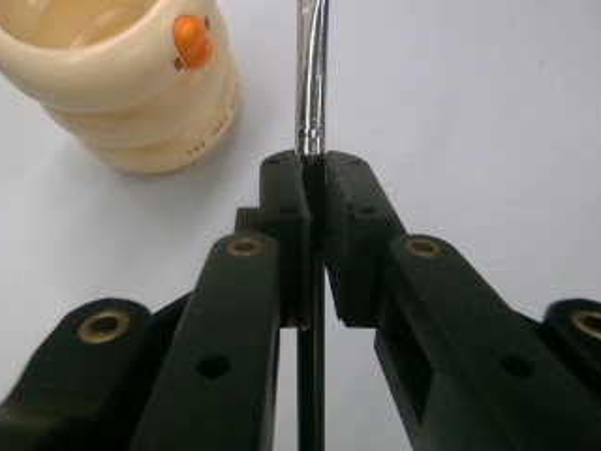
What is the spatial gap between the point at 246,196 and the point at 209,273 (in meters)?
0.168

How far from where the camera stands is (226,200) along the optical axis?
238mm

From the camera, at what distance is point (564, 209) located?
8.98 inches

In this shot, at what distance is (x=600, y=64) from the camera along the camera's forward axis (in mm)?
254

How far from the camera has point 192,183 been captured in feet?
0.795

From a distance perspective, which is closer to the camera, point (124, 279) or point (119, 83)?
point (119, 83)

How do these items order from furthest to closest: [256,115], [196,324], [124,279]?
1. [256,115]
2. [124,279]
3. [196,324]

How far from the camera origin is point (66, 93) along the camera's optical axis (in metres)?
0.159

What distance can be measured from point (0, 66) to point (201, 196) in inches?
4.44

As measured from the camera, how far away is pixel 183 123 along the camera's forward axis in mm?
200

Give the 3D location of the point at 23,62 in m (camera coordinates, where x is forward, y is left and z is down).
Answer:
(0.153, 0.108, -0.063)

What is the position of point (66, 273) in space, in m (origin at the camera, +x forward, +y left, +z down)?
(0.229, 0.135, 0.028)

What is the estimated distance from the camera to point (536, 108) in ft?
0.808

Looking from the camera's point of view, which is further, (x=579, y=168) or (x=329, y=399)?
(x=579, y=168)

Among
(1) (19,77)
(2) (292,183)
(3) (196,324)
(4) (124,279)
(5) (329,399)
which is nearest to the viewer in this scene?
(3) (196,324)

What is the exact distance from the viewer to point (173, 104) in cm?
18.5

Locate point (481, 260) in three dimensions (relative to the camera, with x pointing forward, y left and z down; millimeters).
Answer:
(222, -97, 19)

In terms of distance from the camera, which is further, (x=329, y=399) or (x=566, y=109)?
(x=566, y=109)

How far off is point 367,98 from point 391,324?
0.197m

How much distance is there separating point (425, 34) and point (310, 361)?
0.238m

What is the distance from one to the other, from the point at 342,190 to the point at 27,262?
219 millimetres

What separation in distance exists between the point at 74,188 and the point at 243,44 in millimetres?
144

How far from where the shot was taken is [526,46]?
260 mm
